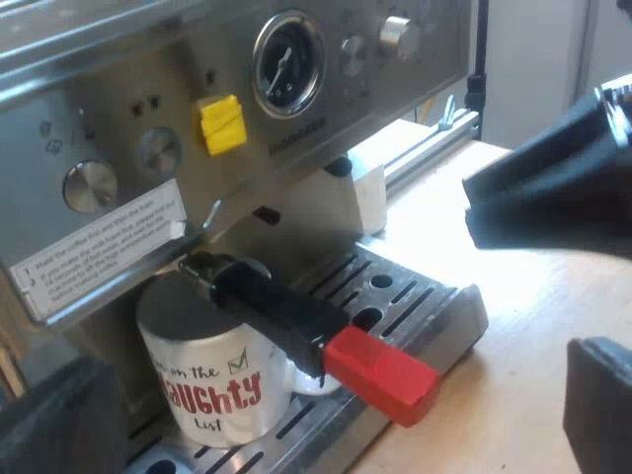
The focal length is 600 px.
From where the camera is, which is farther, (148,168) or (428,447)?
(428,447)

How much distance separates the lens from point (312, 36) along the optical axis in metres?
0.271

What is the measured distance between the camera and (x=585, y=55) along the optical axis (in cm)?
156.6

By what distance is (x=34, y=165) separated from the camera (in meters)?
0.198

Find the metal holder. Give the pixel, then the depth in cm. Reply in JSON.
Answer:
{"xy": [281, 311], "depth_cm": 26.6}

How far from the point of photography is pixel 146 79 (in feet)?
0.712

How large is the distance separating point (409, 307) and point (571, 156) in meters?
0.216

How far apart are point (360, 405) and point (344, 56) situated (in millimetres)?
224

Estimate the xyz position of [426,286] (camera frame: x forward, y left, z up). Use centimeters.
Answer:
(47.9, -8.2, -2.8)

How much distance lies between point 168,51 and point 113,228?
69 mm

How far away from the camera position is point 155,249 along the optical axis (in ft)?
0.811

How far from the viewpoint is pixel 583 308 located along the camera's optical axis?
1.714 ft

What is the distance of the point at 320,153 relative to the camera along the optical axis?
0.304m

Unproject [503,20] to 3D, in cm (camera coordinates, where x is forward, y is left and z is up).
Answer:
(169.7, -50.3, 65.2)

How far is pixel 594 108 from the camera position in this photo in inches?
10.57

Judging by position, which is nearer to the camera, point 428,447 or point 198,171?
point 198,171

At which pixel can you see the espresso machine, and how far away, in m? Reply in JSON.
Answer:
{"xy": [128, 89], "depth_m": 0.213}

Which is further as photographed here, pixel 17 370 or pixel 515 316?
pixel 515 316

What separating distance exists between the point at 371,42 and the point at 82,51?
0.506 ft
